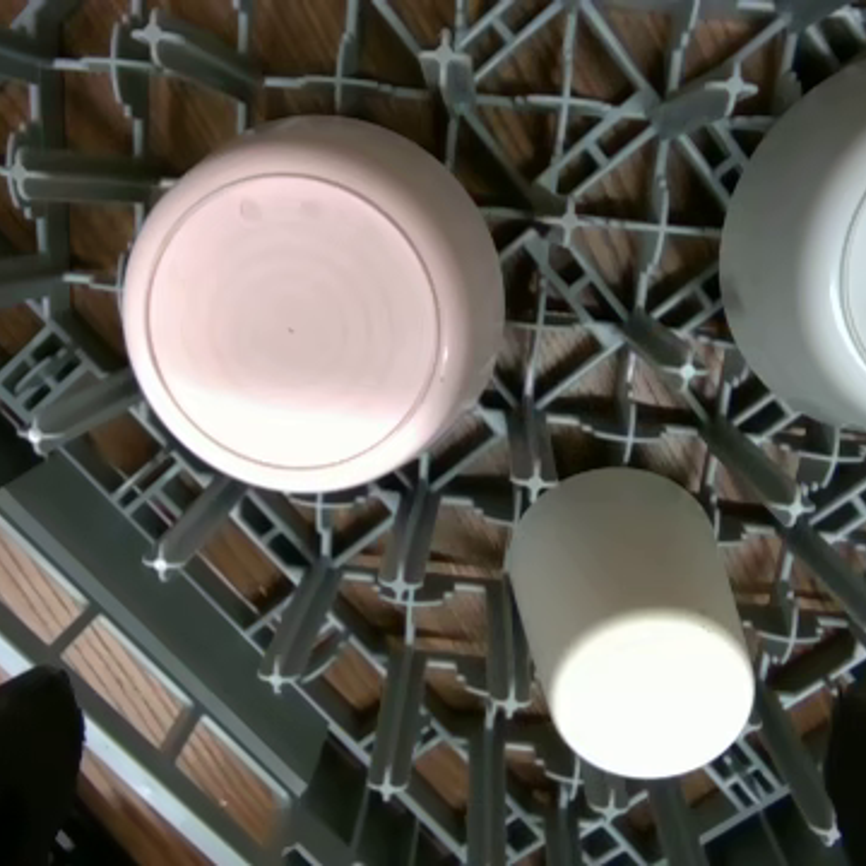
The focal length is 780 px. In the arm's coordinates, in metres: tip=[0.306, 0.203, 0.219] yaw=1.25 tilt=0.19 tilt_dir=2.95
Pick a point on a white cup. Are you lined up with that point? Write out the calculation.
White cup: at (624, 592)
Where the gripper would land: (465, 422)
Error right in the image ≈ 0.045 m
Error up in the image ≈ -0.041 m
Image right, in the arm's axes = (cos(yaw), sin(yaw)) = (cos(1.25), sin(1.25)) = (0.315, 0.949)
Image up, in the arm's axes = (-sin(yaw), cos(yaw)) = (-0.949, 0.315)
Move = error right * image right + error up * image up = 0.045 * (0.315, 0.949) + (-0.041) * (-0.949, 0.315) = (0.053, 0.030) m
Goal = tip + move = (0.306, 0.203) + (0.053, 0.030) = (0.359, 0.233) m
Length of the move = sqrt(0.053^2 + 0.030^2) = 0.061 m
Lined up (within 0.02 m)? 0.061 >= 0.02, so no
